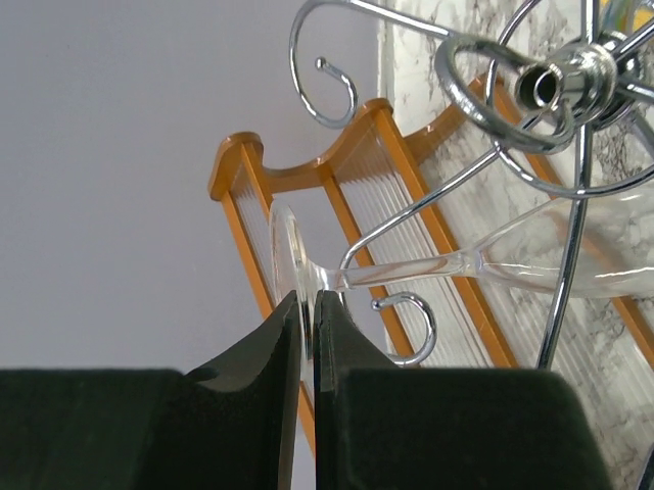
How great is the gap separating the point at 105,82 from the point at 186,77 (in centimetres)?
8.9

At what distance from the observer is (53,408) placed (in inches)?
1.24

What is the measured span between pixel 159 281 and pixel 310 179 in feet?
0.762

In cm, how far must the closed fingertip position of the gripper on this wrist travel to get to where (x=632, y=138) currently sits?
37.0

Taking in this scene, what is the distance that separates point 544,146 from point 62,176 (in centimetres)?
49.0

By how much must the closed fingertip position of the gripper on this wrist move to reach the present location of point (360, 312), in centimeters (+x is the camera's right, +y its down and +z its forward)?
(5.8, 8.9, 54.0)

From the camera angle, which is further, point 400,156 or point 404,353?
point 404,353

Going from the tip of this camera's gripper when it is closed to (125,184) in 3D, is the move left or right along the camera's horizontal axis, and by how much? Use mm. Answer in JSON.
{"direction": "left", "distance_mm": 234}

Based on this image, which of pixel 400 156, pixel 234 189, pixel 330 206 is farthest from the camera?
pixel 330 206

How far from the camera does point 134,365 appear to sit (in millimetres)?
514

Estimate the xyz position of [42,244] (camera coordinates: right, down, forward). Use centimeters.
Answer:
(-31.7, -0.7, 43.5)

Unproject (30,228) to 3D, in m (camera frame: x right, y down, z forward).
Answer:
(-0.324, -0.024, 0.427)

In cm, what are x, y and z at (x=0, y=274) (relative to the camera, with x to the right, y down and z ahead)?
(-35.1, 2.5, 42.1)

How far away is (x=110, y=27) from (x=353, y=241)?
35.4 centimetres

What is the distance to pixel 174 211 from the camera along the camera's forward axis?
0.503 metres

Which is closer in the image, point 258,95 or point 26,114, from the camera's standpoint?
point 26,114

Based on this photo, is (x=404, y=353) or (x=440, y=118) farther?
(x=440, y=118)

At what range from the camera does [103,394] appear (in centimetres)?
3.2

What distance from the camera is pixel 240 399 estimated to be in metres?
0.043

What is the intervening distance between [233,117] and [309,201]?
0.151m

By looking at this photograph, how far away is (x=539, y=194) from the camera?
1.446ft

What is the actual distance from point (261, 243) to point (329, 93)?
11.61 inches

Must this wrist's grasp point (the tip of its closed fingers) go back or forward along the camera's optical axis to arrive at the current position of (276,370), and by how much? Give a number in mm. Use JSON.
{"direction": "back", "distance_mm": 69}

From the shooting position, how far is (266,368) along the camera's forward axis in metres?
0.078

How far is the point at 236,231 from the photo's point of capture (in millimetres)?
425

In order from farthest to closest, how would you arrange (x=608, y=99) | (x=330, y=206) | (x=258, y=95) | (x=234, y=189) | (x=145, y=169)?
(x=330, y=206) > (x=258, y=95) > (x=145, y=169) > (x=234, y=189) > (x=608, y=99)

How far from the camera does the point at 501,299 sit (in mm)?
510
